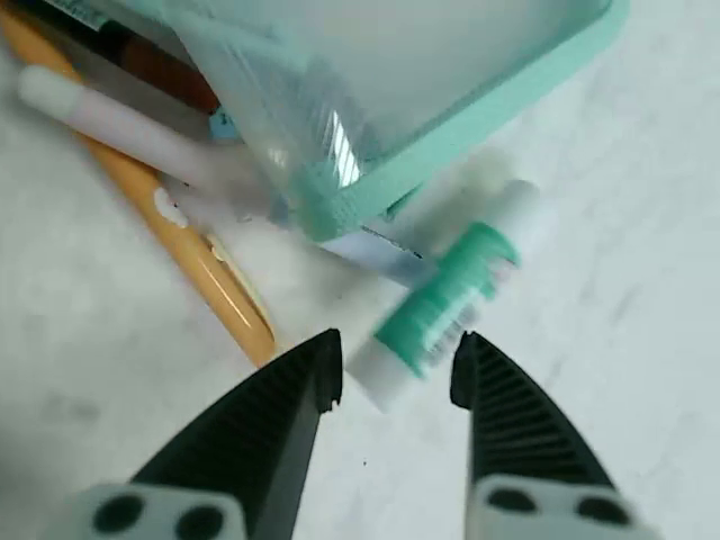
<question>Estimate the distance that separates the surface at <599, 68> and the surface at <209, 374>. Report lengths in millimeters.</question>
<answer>Estimated: 164 mm.</answer>
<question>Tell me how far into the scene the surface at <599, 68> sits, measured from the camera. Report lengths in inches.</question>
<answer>That's 6.6 in.</answer>
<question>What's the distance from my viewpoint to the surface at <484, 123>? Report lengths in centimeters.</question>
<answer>Its depth is about 13.6 cm.</answer>
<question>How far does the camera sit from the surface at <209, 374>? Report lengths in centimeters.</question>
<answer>The depth is 17.1 cm.</answer>
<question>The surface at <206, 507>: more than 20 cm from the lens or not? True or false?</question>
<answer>False.</answer>
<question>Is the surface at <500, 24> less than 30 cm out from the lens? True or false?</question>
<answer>True.</answer>
